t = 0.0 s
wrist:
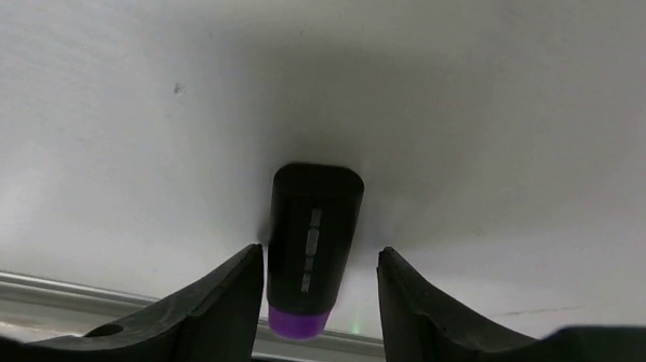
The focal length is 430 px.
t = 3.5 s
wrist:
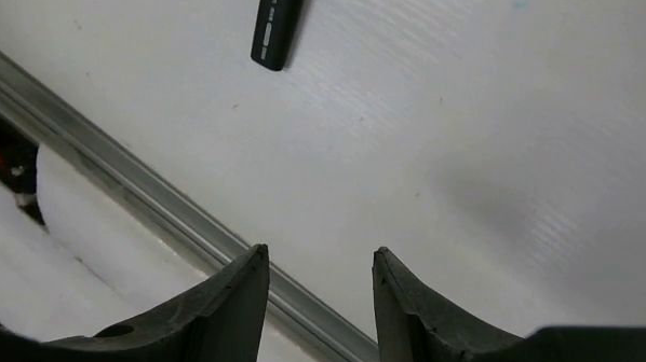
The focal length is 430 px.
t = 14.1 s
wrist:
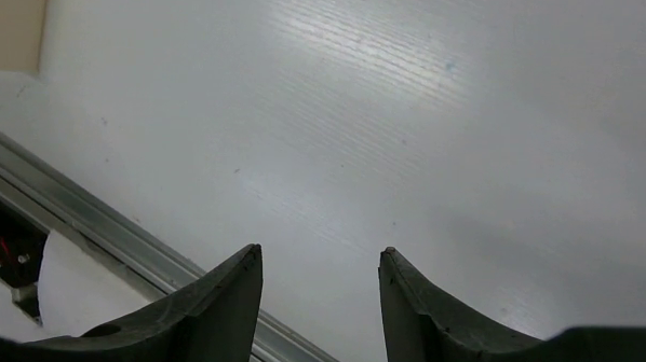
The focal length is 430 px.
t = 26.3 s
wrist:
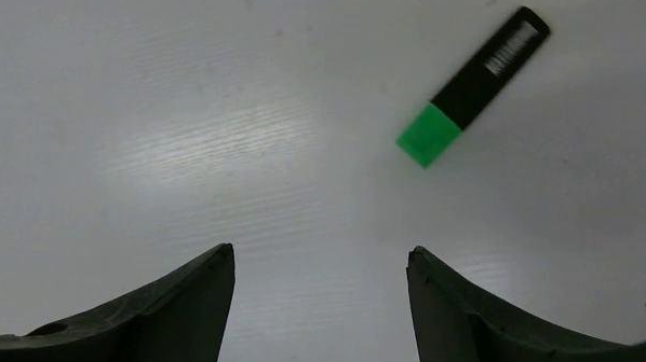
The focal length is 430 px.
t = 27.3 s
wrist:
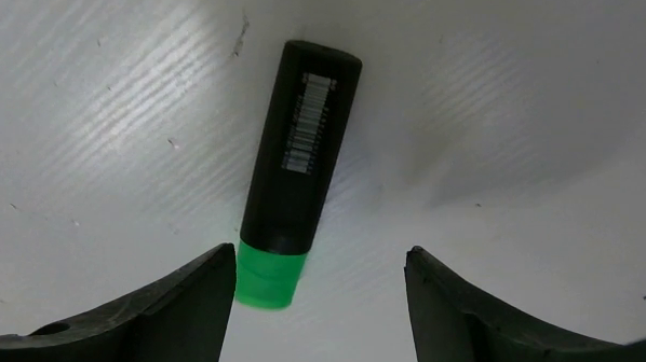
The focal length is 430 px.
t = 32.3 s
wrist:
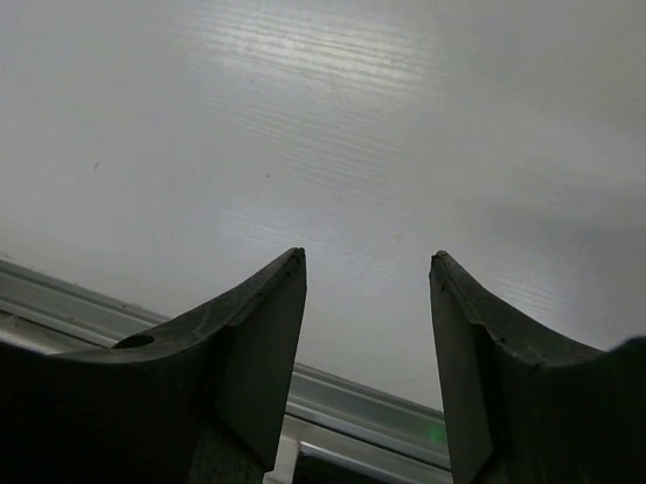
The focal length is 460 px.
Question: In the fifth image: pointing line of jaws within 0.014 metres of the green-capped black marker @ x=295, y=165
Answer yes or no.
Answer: No

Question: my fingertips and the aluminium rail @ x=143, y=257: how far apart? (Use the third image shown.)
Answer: About 0.353 metres

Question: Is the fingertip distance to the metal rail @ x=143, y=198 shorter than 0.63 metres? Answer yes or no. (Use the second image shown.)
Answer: Yes

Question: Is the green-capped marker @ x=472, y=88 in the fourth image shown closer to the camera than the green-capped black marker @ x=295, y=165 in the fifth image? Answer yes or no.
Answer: No

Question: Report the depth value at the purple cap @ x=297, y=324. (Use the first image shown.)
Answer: About 0.167 metres

